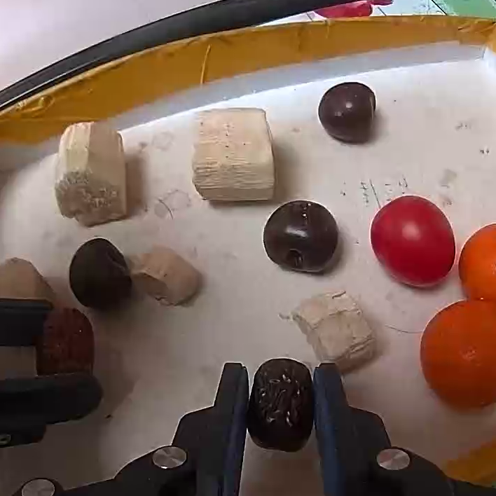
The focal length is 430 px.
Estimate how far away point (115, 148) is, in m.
0.166
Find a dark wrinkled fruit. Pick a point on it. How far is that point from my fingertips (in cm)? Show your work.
Where the fingertips would meet: pixel (278, 383), depth: about 12.9 cm
Dark wrinkled fruit: pixel (280, 409), depth: about 11.4 cm
Ahead = object depth - fingertip depth = 11.4 - 12.9 = -1.5 cm
Right of the fingertips: about 0.0 cm
Down from the fingertips: about 0.3 cm
Distance = sqrt(ahead^2 + right^2 + down^2) = sqrt((-1.5)^2 + 0.0^2 + 0.3^2) = 1.5 cm
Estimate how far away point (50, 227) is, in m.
0.176
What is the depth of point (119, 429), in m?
0.137
